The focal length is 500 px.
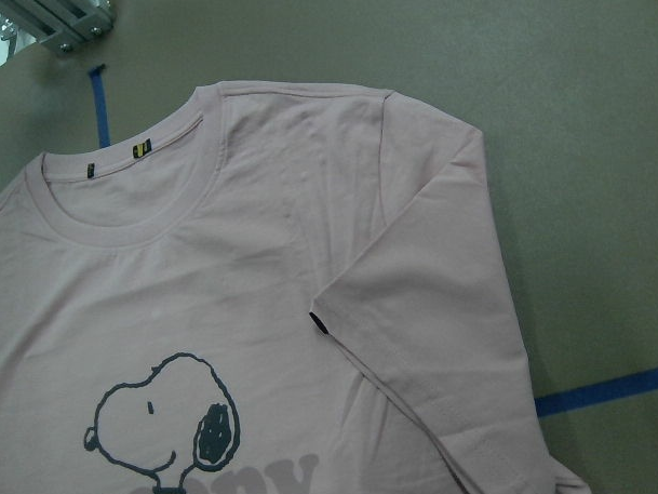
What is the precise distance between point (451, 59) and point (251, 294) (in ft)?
0.668

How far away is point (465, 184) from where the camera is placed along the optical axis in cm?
30.0

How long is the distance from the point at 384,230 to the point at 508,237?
73 mm

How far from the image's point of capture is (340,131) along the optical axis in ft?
1.109

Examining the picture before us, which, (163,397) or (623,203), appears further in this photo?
(163,397)

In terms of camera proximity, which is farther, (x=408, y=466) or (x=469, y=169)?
(x=469, y=169)

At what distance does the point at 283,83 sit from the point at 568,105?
0.191 metres

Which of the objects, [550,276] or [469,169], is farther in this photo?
[469,169]

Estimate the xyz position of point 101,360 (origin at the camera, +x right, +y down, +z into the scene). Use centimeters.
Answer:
(-16.4, 8.2, 36.0)

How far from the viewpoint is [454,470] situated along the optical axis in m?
0.266

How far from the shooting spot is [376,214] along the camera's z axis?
0.317 meters

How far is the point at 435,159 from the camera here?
0.312 m

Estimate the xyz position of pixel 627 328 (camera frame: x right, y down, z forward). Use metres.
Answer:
(0.156, 0.042, 0.262)

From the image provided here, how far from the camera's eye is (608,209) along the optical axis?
278mm

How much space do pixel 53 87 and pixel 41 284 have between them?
179 mm

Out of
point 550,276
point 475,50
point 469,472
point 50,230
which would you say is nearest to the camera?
point 469,472

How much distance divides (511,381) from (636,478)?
7.3cm

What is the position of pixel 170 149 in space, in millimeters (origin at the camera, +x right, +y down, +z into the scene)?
(-122, -75, 383)

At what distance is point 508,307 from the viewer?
0.905 feet

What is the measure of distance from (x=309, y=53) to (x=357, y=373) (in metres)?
0.228

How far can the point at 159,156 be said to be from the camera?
0.384m

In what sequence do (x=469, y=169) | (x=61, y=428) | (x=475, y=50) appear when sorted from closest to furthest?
(x=469, y=169), (x=475, y=50), (x=61, y=428)

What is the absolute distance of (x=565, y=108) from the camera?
0.297 metres
